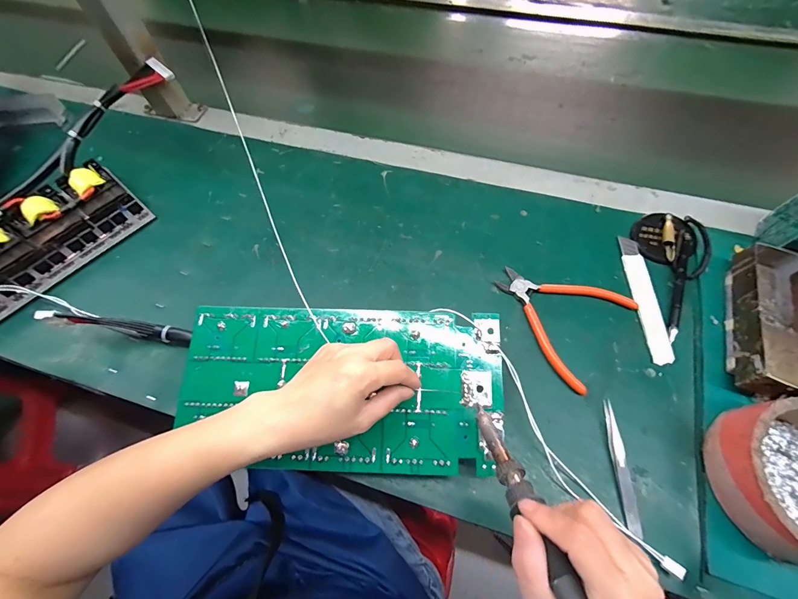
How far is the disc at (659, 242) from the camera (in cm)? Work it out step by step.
Opposite edges: (629, 238), (696, 238)
Real size across the view ≈ 8.0 cm
Apparent size = 696 - 629 = 67 px
Focal length ≈ 340 px
Depth = focal length * real size / apparent size = 340 * 8.0 / 67 = 40.6 cm
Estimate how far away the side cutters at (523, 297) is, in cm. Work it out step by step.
Opposite edges: (505, 267), (585, 395)
Real size across the view ≈ 16.8 cm
Apparent size = sqrt((585 - 505)^2 + (395 - 267)^2) = 151 px
Depth = focal length * real size / apparent size = 340 * 16.8 / 151 = 37.8 cm
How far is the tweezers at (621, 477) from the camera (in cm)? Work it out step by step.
Opposite edges: (606, 399), (636, 536)
Real size across the view ≈ 12.8 cm
Apparent size = sqrt((636 - 606)^2 + (536 - 399)^2) = 140 px
Depth = focal length * real size / apparent size = 340 * 12.8 / 140 = 31.1 cm
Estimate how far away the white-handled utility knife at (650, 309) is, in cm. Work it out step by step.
Opposite edges: (624, 238), (665, 364)
Real size across the view ≈ 15.0 cm
Apparent size = sqrt((665 - 624)^2 + (364 - 238)^2) = 133 px
Depth = focal length * real size / apparent size = 340 * 15.0 / 133 = 38.3 cm
